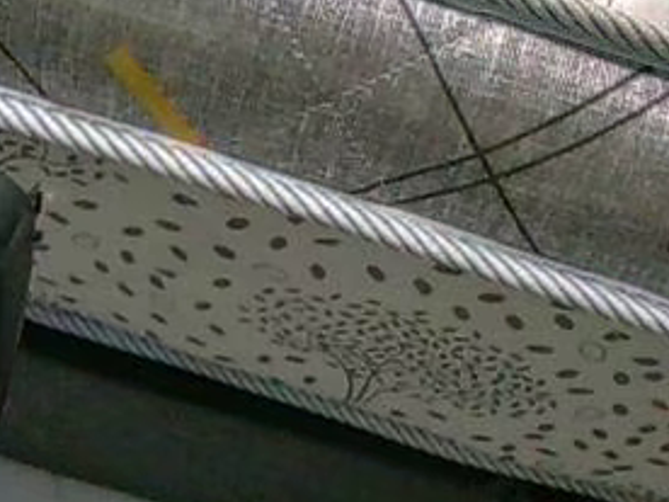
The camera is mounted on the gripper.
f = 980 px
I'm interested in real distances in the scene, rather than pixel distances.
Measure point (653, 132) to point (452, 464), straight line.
19.8 cm
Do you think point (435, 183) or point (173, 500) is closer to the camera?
Point (435, 183)
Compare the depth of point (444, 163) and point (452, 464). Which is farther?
Point (452, 464)
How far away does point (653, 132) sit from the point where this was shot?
24.9 cm
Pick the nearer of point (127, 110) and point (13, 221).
Point (13, 221)
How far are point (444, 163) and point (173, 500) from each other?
35.8 cm
